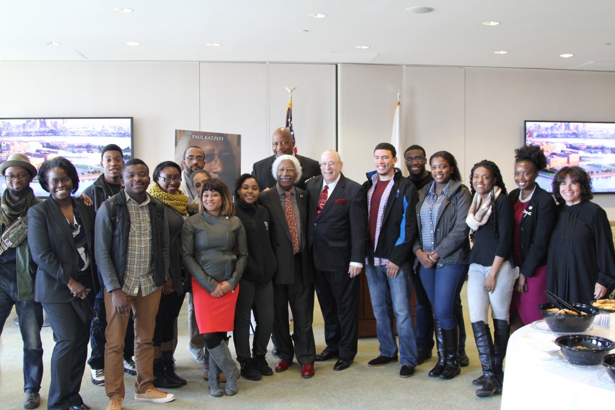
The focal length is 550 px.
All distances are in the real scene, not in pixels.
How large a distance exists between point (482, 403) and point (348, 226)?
1504 mm

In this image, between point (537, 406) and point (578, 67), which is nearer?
point (537, 406)

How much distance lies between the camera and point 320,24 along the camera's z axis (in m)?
5.64

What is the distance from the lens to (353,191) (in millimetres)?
4062

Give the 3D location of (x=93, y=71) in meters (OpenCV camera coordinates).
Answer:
(-2.88, -1.79, 7.35)

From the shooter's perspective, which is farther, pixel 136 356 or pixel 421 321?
pixel 421 321

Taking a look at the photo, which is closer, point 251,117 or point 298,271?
point 298,271

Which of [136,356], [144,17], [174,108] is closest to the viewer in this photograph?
[136,356]

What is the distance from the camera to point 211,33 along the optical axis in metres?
5.98

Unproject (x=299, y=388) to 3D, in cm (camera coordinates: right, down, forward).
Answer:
(-6, 129, 386)

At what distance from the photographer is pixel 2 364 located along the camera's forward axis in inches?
172

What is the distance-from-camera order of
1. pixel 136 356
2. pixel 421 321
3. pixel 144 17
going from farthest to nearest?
pixel 144 17, pixel 421 321, pixel 136 356

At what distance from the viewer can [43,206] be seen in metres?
3.15

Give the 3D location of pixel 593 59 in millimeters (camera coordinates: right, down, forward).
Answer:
(3859, -1968, 7371)

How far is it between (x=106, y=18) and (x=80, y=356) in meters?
3.47

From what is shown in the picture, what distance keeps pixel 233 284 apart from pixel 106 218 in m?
0.93

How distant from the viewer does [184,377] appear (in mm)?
4109

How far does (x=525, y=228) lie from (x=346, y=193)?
126 cm

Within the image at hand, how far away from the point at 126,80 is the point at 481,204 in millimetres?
5430

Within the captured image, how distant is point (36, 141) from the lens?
288 inches

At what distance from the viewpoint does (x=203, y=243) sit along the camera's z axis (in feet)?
11.9

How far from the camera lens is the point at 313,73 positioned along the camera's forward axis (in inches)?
301

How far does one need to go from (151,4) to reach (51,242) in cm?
270
